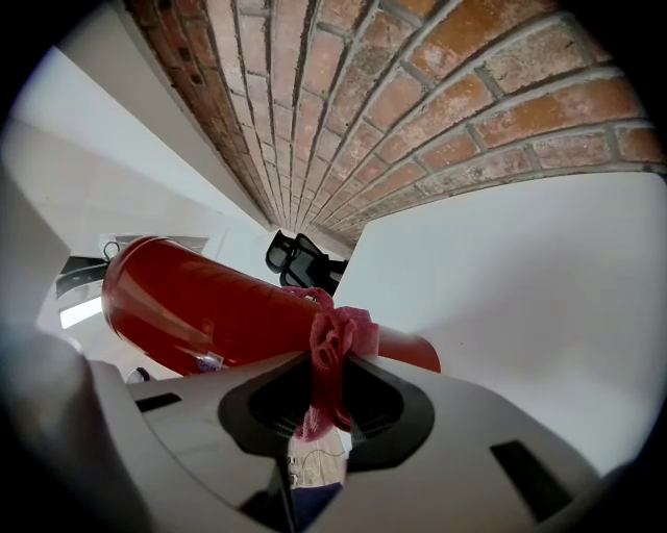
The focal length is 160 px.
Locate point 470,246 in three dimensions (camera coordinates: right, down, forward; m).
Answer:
(0.233, -0.049, 0.207)

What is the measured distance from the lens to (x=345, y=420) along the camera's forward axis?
0.293 feet

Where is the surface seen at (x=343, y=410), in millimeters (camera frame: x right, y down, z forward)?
(10, 96, 92)

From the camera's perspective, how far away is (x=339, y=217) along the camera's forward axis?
783mm

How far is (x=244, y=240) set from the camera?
2.42 m

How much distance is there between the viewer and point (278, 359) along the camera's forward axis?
0.293 ft

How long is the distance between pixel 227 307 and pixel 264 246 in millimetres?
2670

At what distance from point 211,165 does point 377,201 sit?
2.119 ft

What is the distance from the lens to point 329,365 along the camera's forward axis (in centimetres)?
9.7

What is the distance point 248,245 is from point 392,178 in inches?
102.96

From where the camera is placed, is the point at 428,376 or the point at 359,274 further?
the point at 359,274

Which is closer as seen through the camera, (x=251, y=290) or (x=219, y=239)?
(x=251, y=290)

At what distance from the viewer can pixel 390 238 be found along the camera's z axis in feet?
1.47

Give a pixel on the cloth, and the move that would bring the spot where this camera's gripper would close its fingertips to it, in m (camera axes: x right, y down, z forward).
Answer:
(330, 338), offset (0.008, -0.011, -0.007)

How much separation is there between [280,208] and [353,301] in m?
1.01

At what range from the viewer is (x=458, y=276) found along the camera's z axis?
0.701 feet

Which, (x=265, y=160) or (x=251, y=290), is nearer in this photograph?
(x=251, y=290)

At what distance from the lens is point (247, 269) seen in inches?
97.00
